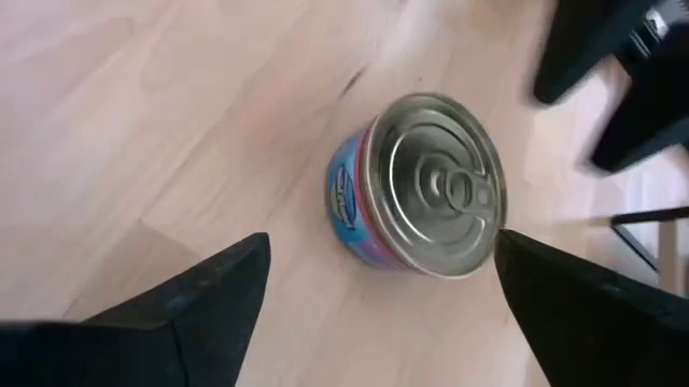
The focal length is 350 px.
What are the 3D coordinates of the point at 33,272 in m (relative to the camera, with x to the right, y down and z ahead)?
(-0.101, 0.025, 0.113)

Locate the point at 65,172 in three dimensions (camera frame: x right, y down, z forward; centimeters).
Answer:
(-9.8, -0.8, 12.2)

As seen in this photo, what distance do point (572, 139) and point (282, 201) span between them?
27.7cm

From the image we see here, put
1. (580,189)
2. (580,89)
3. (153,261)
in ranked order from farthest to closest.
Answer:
(580,89) > (580,189) > (153,261)

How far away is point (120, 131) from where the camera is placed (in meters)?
0.133

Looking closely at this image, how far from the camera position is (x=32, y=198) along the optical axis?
116mm

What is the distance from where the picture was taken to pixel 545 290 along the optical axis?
0.266ft

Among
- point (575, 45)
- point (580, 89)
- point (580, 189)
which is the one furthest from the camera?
point (580, 89)

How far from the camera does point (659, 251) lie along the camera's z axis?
272 millimetres

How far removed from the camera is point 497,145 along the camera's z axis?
25.0 centimetres

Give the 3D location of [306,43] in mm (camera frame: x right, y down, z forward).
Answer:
(-20, -80, 185)

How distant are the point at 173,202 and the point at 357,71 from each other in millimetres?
121

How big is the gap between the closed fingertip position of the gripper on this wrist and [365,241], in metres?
0.043

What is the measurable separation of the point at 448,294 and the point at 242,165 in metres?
0.133

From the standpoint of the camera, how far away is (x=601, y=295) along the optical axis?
6.5 centimetres

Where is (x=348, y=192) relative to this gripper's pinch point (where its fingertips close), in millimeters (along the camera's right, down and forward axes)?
(-8, -19, 43)

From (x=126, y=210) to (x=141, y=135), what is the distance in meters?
0.030

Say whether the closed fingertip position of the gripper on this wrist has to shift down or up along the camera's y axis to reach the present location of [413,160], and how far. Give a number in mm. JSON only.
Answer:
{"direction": "up", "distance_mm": 33}

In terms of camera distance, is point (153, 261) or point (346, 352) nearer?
point (153, 261)

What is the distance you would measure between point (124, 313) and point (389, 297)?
13.7 cm

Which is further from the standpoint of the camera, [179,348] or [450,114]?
[450,114]

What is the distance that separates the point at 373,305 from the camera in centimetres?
17.3

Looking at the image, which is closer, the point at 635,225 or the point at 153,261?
the point at 153,261

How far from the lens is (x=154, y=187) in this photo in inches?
5.32

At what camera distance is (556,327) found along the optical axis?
7.8 centimetres

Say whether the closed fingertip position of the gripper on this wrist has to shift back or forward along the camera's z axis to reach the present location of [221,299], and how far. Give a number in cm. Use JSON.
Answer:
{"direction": "back", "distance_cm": 3.3}

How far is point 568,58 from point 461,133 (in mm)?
66
